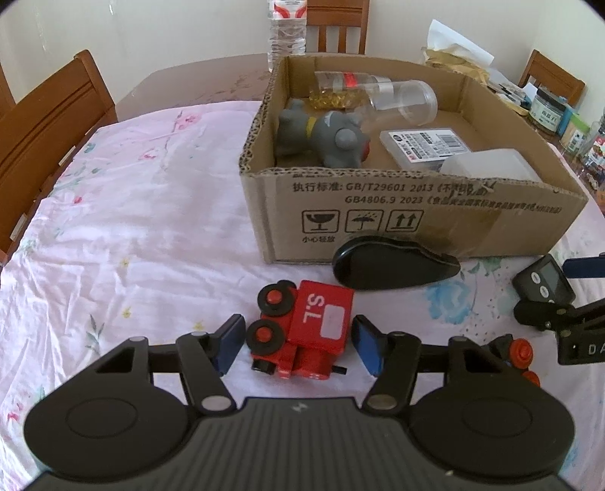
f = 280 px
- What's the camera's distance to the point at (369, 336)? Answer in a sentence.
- In camera coordinates, the point at (369, 336) has a depth of 11.3 centimeters.
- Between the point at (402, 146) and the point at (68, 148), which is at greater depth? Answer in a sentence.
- Comparing how far the point at (402, 146) and the point at (68, 148) are from the camera, the farther is the point at (68, 148).
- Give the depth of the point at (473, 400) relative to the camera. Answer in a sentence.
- The camera sees the point at (473, 400) at a depth of 5.3 centimeters.
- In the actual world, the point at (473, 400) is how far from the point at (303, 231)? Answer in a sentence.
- The actual distance between the point at (473, 400) and the point at (303, 231) is close to 12.3 centimeters.
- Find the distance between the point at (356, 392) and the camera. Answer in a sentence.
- Measured from the camera, the point at (356, 392) is 13.9 centimeters away.
